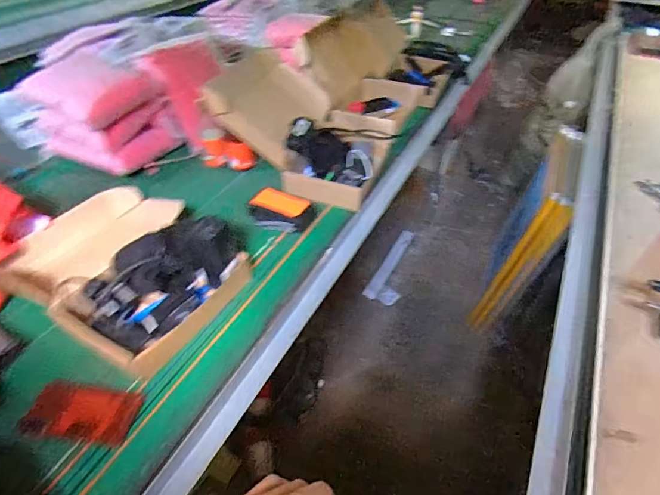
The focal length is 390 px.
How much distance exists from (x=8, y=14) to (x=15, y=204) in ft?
6.557

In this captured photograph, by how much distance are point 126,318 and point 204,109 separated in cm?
50.8

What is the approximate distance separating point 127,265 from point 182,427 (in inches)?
10.98

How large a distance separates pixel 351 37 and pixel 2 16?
2.030 metres

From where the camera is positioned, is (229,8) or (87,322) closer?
(87,322)

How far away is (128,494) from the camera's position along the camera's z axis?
56.2cm

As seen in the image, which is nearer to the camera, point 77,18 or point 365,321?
point 365,321

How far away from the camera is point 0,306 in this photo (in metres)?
0.787

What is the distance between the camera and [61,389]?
66.3 centimetres

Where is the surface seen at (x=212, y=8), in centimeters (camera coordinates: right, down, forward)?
(-51.2, -105.4, 178.1)

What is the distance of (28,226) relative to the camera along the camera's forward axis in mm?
885

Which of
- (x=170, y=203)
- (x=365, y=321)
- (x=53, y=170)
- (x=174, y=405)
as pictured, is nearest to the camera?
(x=174, y=405)

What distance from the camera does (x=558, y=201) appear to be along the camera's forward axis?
116.3 cm

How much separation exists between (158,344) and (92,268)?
0.347 metres

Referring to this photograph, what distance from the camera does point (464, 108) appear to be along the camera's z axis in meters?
2.500

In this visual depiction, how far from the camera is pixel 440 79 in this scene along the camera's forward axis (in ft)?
4.703

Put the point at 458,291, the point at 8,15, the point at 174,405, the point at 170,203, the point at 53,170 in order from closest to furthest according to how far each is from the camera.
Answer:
the point at 174,405, the point at 170,203, the point at 53,170, the point at 458,291, the point at 8,15

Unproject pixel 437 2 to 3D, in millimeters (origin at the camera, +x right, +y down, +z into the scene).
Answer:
(617, -1389, 2200)

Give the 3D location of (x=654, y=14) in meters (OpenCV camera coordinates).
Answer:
(1.494, -1.073, 1.719)

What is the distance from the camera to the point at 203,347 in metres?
0.730

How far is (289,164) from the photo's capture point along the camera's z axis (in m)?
1.042

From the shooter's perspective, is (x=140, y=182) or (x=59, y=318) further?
(x=140, y=182)

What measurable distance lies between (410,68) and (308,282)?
103.7cm
